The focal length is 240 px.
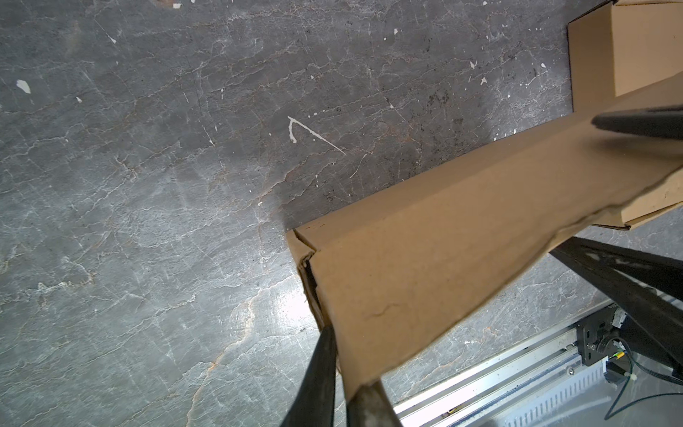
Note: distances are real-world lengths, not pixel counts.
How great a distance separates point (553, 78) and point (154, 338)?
1.878 ft

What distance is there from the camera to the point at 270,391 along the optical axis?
9.90 inches

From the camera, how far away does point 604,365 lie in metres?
0.414

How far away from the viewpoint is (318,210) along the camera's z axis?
256 millimetres

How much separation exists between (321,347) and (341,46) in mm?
265

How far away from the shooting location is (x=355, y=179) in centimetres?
26.6

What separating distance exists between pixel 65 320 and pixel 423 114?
1.281 feet

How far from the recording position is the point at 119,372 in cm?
21.3

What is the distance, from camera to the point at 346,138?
0.261 metres

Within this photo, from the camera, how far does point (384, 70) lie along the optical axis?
0.269 m

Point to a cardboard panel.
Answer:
(425, 259)

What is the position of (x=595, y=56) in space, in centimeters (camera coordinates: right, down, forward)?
(34.7, -18.6, 32.5)

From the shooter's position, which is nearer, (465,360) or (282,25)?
(282,25)

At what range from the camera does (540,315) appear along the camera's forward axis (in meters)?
0.366

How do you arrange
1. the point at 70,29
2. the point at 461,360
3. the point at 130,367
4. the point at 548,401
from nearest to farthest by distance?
the point at 70,29
the point at 130,367
the point at 461,360
the point at 548,401

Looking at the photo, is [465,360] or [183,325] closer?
[183,325]

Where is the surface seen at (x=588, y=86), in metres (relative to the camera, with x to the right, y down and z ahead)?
(0.352, -0.153, 0.338)

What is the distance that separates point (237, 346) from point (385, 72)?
0.315 m
